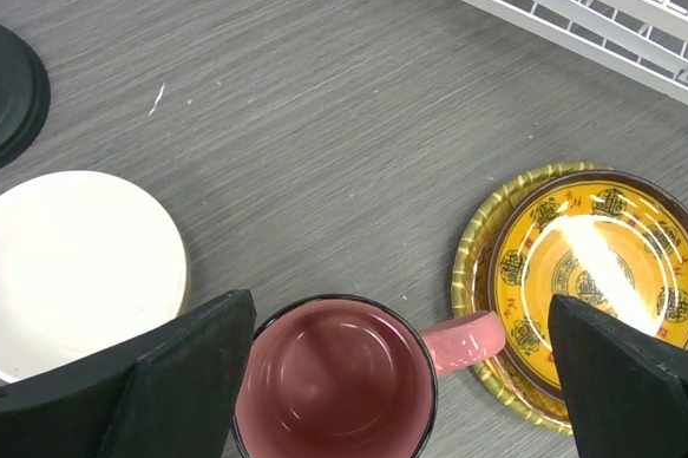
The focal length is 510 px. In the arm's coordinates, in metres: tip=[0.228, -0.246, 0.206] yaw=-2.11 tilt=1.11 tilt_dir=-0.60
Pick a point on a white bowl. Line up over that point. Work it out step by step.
White bowl: pixel (69, 269)
Where the gripper would land: (377, 327)
Offset right in the picture: about -0.174 m
Offset up in the picture: about 0.037 m
Picture right, in the arm's axes = (cos(yaw), sin(yaw)) = (cos(-2.11), sin(-2.11)) = (-0.513, -0.858)
Picture up, in the arm's axes = (-sin(yaw), cos(yaw)) = (0.858, -0.513)
Move = offset right * picture right + offset up * picture up = -0.174 * (-0.513, -0.858) + 0.037 * (0.858, -0.513) = (0.121, 0.130) m
Target = tip + move = (0.228, -0.246) + (0.121, 0.130) = (0.349, -0.116) m
Distance to move = sqrt(0.121^2 + 0.130^2) = 0.178 m
Already lined up (within 0.02 m)? 0.178 >= 0.02, so no
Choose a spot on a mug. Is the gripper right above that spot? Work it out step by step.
Mug: pixel (336, 397)
Where the gripper would land: (377, 327)
Offset right in the picture: about -0.017 m
Offset up in the picture: about -0.036 m
Picture right, in the arm's axes = (cos(yaw), sin(yaw)) = (cos(-2.11), sin(-2.11)) = (-0.513, -0.858)
Picture up, in the arm's axes = (-sin(yaw), cos(yaw)) = (0.858, -0.513)
Move = offset right * picture right + offset up * picture up = -0.017 * (-0.513, -0.858) + (-0.036) * (0.858, -0.513) = (-0.022, 0.033) m
Target = tip + move = (0.228, -0.246) + (-0.022, 0.033) = (0.206, -0.213) m
Distance to move = sqrt((-0.022)^2 + 0.033^2) = 0.040 m
Lined up (within 0.02 m)? 0.040 >= 0.02, so no
